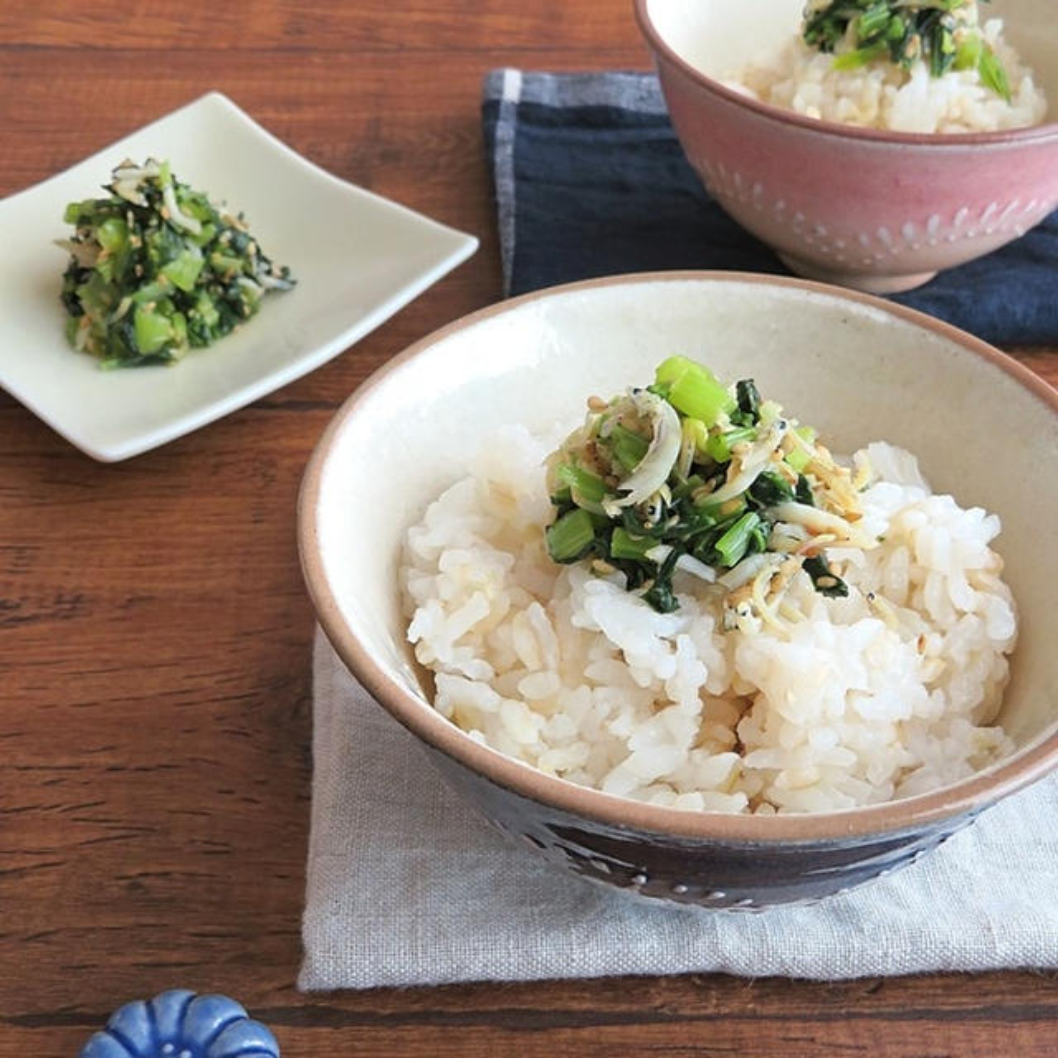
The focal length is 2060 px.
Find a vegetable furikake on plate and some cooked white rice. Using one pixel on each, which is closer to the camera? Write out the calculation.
Vegetable furikake on plate: pixel (159, 270), depth ≈ 42.9 cm
Cooked white rice: pixel (705, 676), depth ≈ 29.7 cm
Depths: 29.7 < 42.9
Closer to the camera: cooked white rice
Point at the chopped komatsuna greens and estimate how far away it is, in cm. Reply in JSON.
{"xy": [701, 491], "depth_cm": 30.1}
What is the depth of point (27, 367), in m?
0.419
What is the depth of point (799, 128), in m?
0.391
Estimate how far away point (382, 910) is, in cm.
31.1
